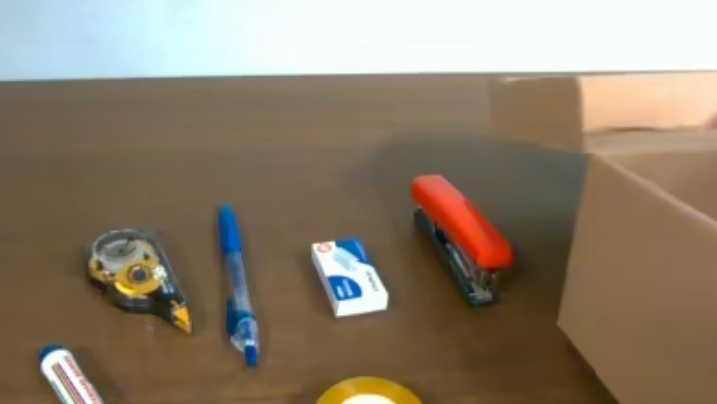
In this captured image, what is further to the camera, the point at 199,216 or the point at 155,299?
the point at 199,216

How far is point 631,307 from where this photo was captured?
0.26m

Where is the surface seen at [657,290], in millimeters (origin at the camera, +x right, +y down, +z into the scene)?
(117, 35, 245)

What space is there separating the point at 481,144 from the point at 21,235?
0.36 m

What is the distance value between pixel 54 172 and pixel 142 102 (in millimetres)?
131

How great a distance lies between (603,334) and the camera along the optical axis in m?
0.29

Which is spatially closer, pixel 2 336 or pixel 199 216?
pixel 2 336

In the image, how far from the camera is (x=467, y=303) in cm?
35.4

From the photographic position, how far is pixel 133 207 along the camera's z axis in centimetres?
41.2

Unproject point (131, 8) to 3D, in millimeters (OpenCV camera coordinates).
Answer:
(-213, -181, 556)

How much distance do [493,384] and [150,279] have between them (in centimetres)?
19.5

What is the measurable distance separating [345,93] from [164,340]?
337 mm

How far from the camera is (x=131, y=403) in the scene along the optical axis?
277 mm

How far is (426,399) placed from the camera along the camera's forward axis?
0.966ft

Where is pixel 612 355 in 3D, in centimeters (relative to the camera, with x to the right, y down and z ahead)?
(11.5, 7.0, 27.9)

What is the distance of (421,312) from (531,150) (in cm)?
22.5

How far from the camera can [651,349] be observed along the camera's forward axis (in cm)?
25.2

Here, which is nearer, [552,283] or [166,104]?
[552,283]

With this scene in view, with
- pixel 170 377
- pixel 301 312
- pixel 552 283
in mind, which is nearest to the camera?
pixel 170 377

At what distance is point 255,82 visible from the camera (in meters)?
0.60

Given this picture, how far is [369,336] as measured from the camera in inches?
12.88

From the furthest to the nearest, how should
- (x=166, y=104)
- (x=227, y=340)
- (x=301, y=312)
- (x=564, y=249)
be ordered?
(x=166, y=104) → (x=564, y=249) → (x=301, y=312) → (x=227, y=340)

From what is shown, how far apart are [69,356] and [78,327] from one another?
3.9 centimetres
